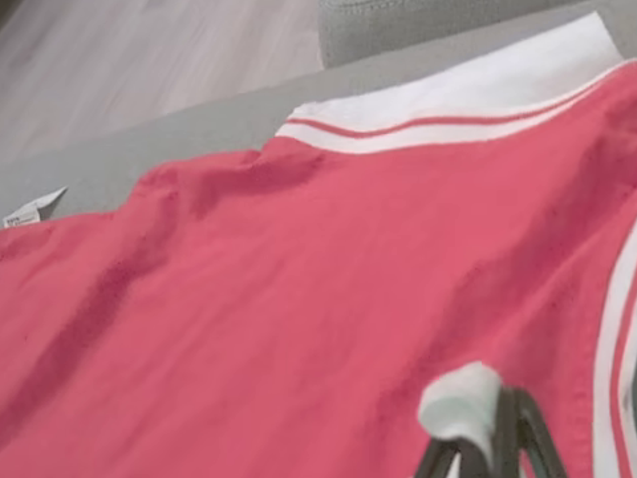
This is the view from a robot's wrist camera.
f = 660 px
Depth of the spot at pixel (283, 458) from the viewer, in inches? Depth: 7.6 inches.
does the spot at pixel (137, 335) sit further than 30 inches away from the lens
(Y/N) N
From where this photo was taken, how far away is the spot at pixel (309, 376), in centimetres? It's roughly 20.8 centimetres from the lens.
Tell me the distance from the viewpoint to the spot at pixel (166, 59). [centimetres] The depth is 158.0 centimetres.
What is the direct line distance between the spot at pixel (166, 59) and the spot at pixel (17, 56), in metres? I get 0.773 metres.
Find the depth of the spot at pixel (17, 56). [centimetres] Close to 215.7 centimetres.
